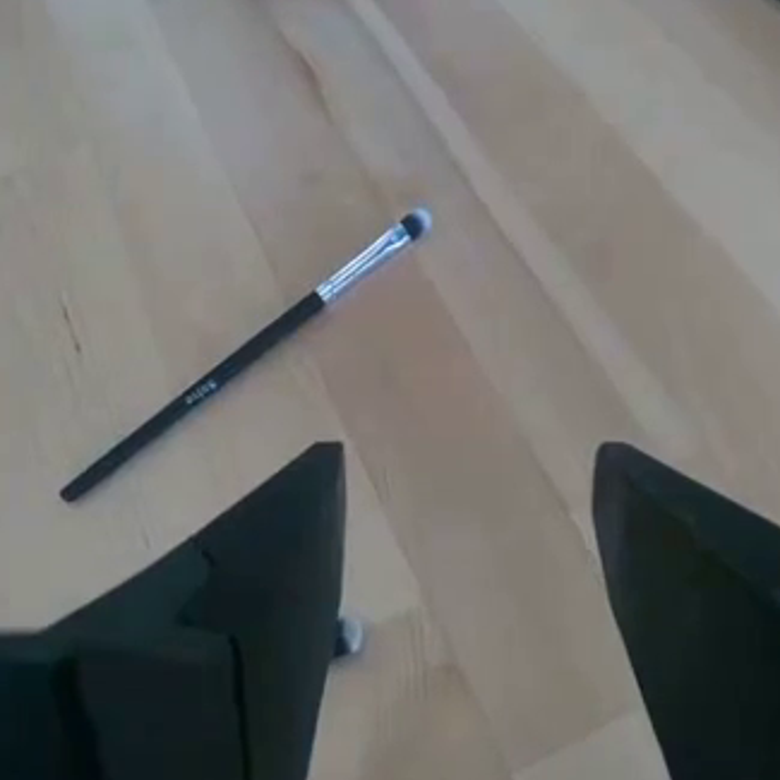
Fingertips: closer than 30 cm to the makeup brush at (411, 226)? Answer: yep
